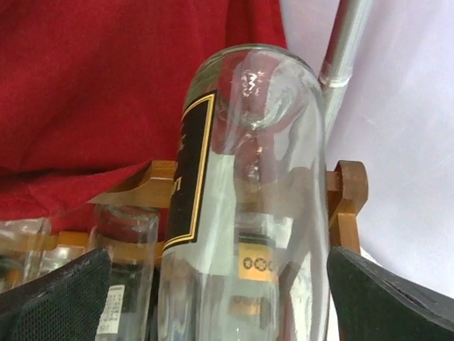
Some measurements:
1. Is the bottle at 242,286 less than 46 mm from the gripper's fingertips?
yes
